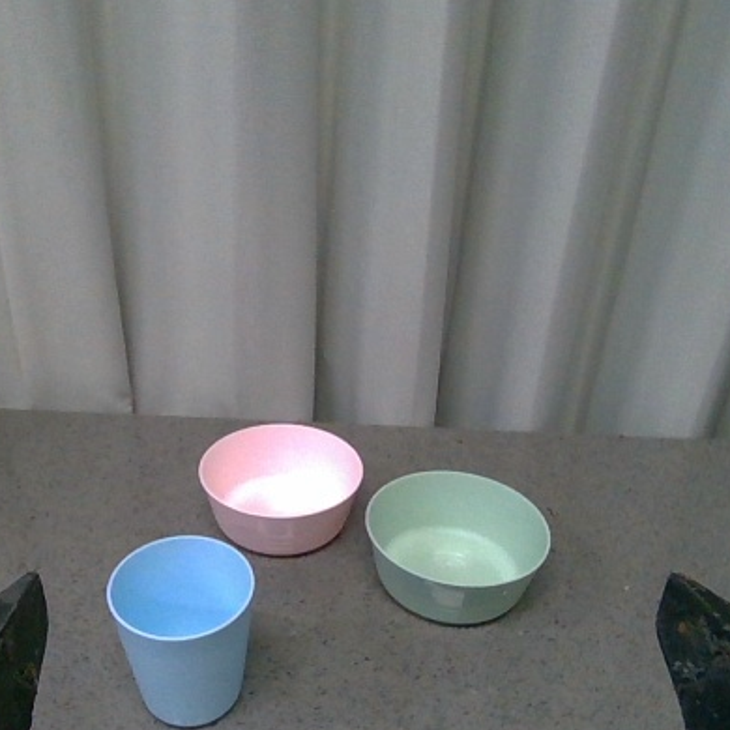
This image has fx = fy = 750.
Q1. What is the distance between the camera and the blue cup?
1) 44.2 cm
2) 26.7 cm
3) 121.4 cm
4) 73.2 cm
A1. 1) 44.2 cm

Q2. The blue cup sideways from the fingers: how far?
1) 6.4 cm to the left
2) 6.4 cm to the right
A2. 1) 6.4 cm to the left

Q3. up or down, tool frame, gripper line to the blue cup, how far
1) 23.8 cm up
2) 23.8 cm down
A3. 2) 23.8 cm down

